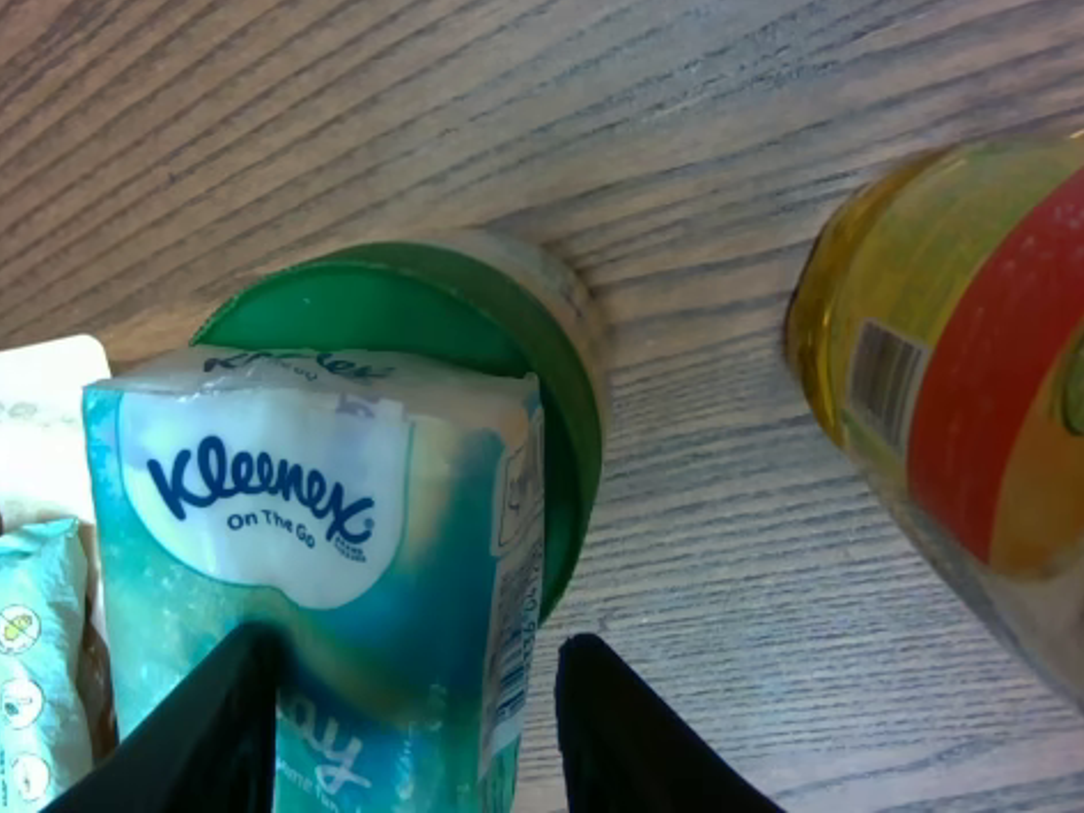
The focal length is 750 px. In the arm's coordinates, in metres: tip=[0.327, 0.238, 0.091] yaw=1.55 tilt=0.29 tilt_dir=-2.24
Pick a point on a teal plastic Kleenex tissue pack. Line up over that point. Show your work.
Teal plastic Kleenex tissue pack: pixel (322, 504)
Spot straight below the gripper: (437, 669)
Gap right in the image ≈ -0.011 m
Gap up in the image ≈ 0.026 m
Image right, in the arm's axes = (cos(yaw), sin(yaw)) = (cos(1.55), sin(1.55)) = (0.021, 1.000)
Image up, in the arm's axes = (-sin(yaw), cos(yaw)) = (-1.000, 0.021)
Move = gap right * image right + gap up * image up = -0.011 * (0.021, 1.000) + 0.026 * (-1.000, 0.021) = (-0.026, -0.010) m
Target = tip + move = (0.327, 0.238) + (-0.026, -0.010) = (0.301, 0.228) m
Length of the move = sqrt((-0.026)^2 + (-0.010)^2) = 0.028 m
Lined up to begin with (within 0.02 m)? 0.028 >= 0.02, so no
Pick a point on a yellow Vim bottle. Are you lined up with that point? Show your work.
Yellow Vim bottle: pixel (986, 352)
Spot straight below the gripper: (437, 669)
Gap right in the image ≈ 0.059 m
Gap up in the image ≈ 0.042 m
Image right, in the arm's axes = (cos(yaw), sin(yaw)) = (cos(1.55), sin(1.55)) = (0.021, 1.000)
Image up, in the arm's axes = (-sin(yaw), cos(yaw)) = (-1.000, 0.021)
Move = gap right * image right + gap up * image up = 0.059 * (0.021, 1.000) + 0.042 * (-1.000, 0.021) = (-0.041, 0.060) m
Target = tip + move = (0.327, 0.238) + (-0.041, 0.060) = (0.286, 0.298) m
Length of the move = sqrt((-0.041)^2 + 0.060^2) = 0.073 m
Lined up (within 0.02 m)? 0.073 >= 0.02, so no
